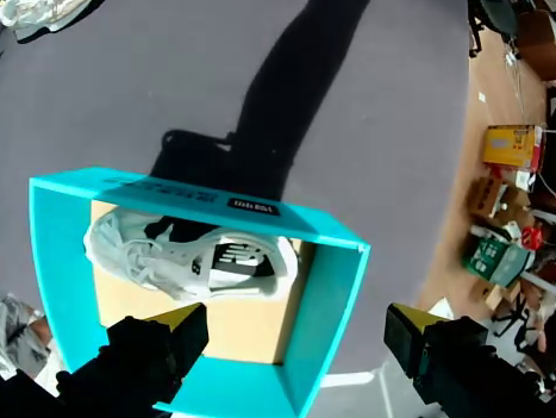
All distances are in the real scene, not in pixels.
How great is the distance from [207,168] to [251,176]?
0.201 ft

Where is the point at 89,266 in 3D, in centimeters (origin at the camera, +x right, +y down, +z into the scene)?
(-31.3, 9.2, 32.3)

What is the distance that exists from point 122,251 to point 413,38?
54.0 centimetres

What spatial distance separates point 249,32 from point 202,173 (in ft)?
0.70

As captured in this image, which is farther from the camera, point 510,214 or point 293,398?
point 510,214

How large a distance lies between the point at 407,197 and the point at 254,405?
40.9 centimetres

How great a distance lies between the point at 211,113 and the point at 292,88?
11.5cm

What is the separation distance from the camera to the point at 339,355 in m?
0.42

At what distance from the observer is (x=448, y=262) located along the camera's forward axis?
130.5 cm

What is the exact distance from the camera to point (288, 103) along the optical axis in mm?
322

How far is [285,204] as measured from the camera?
337mm

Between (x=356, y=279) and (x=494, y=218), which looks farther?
(x=494, y=218)

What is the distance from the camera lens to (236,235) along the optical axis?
25.8 cm

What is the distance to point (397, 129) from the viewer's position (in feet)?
1.13

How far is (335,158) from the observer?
0.34 m

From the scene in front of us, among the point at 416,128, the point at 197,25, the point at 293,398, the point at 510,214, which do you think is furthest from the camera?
the point at 510,214

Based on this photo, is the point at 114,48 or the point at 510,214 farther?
the point at 510,214

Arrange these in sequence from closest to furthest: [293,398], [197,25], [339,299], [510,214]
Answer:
[339,299], [197,25], [293,398], [510,214]

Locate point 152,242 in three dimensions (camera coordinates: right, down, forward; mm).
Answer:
(-138, 36, 252)

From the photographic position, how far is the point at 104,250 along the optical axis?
26.1cm

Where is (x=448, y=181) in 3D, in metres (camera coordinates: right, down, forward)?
(0.301, -0.050, 0.373)

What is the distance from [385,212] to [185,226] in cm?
29.0

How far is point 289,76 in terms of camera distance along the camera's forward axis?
31.4 cm
